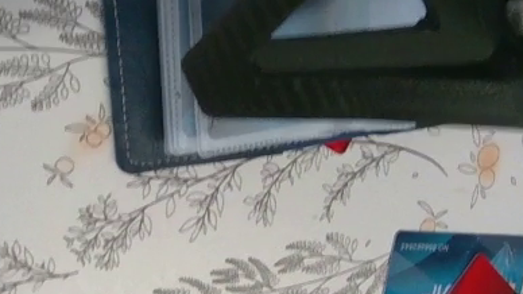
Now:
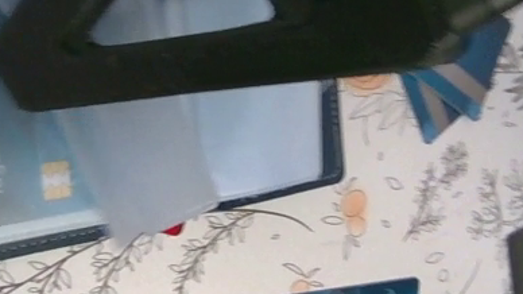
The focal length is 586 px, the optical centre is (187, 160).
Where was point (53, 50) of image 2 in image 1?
moved
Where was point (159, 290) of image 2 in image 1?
[311, 205]
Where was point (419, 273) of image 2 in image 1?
out of view
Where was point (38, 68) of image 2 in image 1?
moved
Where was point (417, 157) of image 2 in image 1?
out of view
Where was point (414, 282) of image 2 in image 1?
out of view
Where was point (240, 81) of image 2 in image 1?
moved
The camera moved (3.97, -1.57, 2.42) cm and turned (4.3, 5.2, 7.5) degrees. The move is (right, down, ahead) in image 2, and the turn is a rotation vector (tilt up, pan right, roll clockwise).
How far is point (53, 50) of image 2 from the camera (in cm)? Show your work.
In image 1: it moved, so can't triangulate
Depth by eye: about 11.2 cm
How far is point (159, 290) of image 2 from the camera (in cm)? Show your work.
In image 1: (311, 205)
Lens distortion: small
Without the rotation = (311, 205) rotated by (-4.3, -5.2, -7.5) degrees = (265, 235)
Disparity in x = 265 - 159 = 106 px
Pixels from centre = 265 - 187 = 78 px
Depth = (focal length * move right - pixels from centre * move ahead) / disparity = (586 * 3.97 - 78 * 2.42) / 106 = (2326.42 - 188.76) / 106 = 2137.66 / 106 = 20.2 cm
